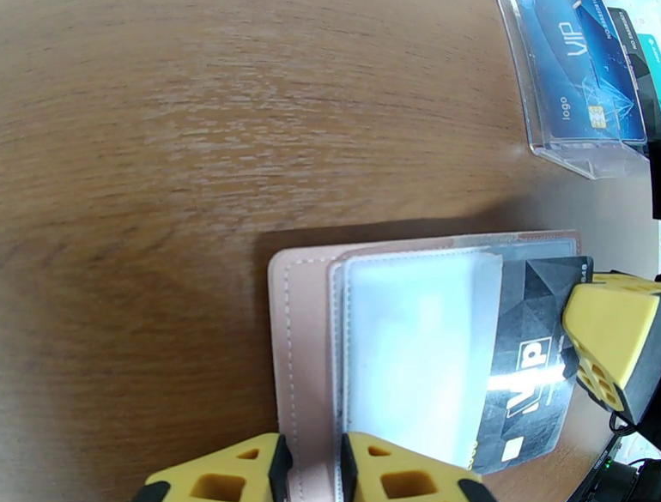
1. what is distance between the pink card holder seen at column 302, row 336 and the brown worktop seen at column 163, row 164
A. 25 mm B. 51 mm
B
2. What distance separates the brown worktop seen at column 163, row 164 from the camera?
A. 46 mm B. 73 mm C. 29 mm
B
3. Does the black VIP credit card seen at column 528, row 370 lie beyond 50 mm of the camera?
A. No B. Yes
B
